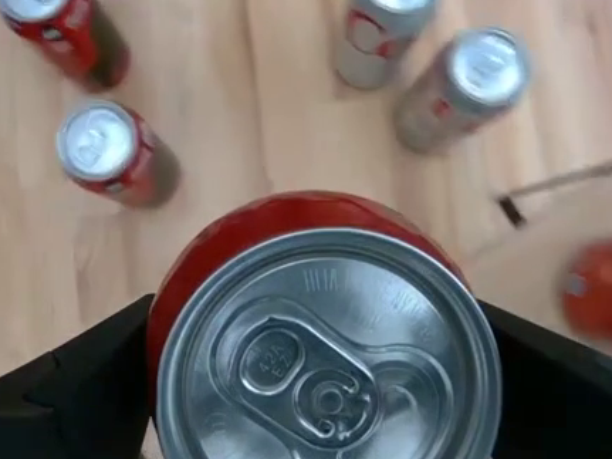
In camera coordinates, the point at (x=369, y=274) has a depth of 7.4 cm.
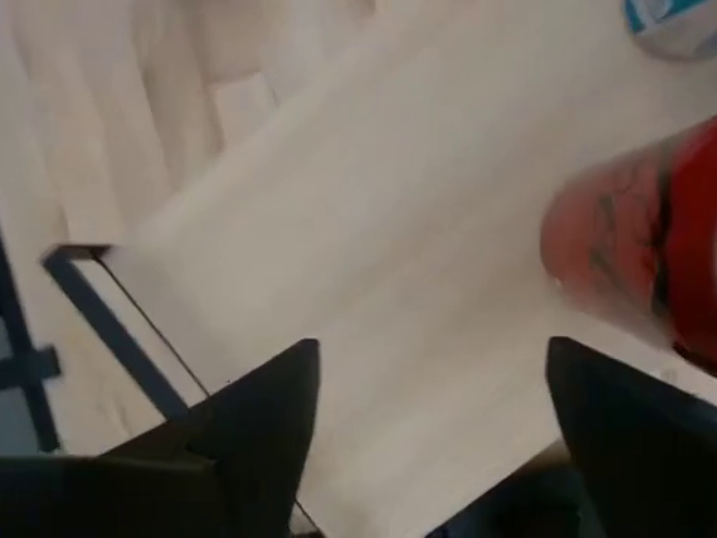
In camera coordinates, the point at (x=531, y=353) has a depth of 20.8 cm.
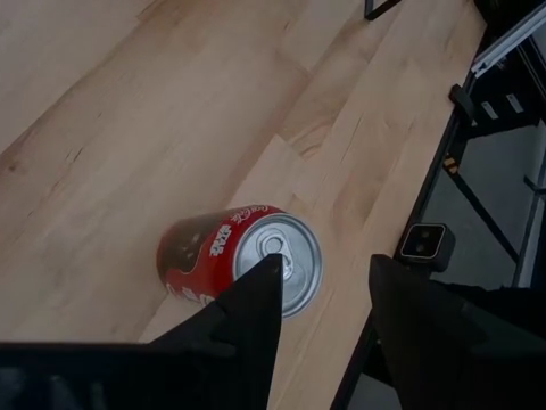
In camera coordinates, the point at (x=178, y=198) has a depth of 29.1 cm.
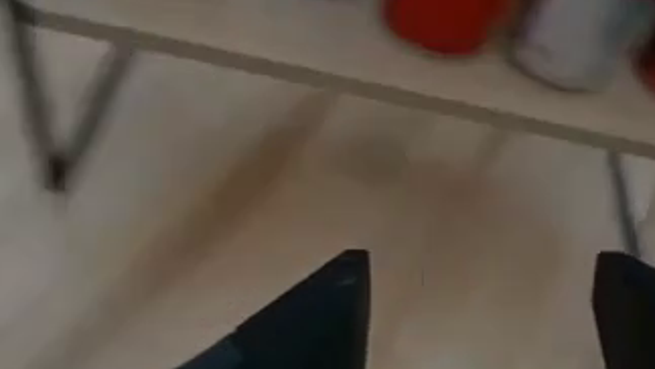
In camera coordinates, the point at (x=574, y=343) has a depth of 42.4 cm.
